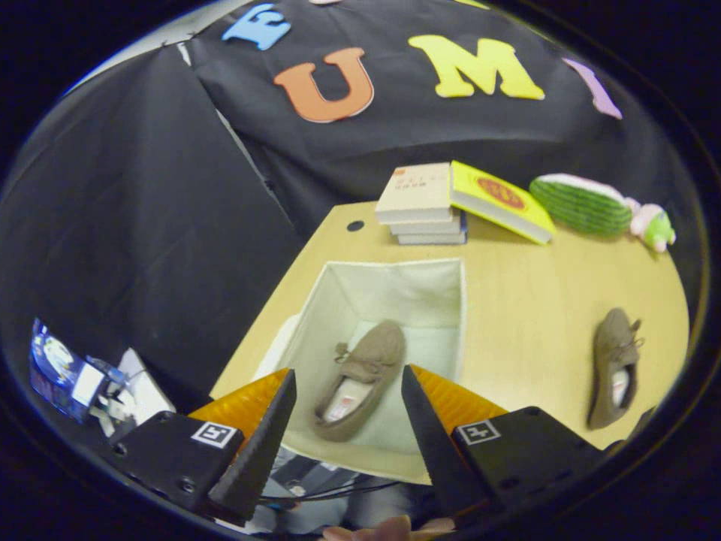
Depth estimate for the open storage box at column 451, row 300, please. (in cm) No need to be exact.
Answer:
The depth is 32 cm.
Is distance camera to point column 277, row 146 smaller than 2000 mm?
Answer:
Yes.
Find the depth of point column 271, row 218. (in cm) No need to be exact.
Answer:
About 98 cm from the camera.
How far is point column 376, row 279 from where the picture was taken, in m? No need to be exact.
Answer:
Close to 0.33 m.
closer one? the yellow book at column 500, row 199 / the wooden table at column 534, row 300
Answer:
I'd say the wooden table.
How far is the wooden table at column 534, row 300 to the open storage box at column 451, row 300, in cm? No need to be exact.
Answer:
Roughly 20 cm in a straight line.
